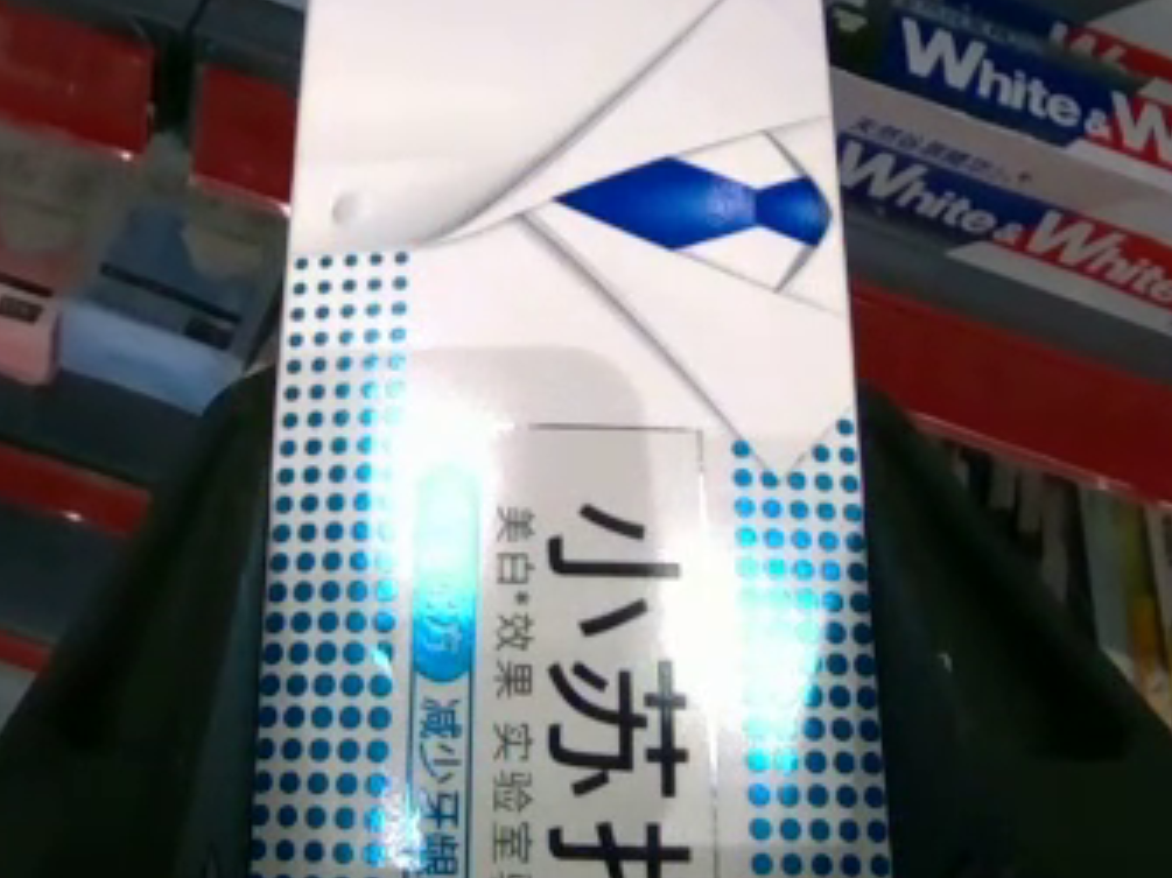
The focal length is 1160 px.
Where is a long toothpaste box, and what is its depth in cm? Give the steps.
Position in the image: (519, 505)
Edges: (281, 437), (855, 437)
Apparent size = 855 - 281 = 574 px
Real size ≈ 5.3 cm
Distance = focal length * real size / apparent size = 1160 * 5.3 / 574 = 10.7 cm
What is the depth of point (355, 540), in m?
0.104
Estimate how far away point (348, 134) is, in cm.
11.5
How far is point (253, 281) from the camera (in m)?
0.751
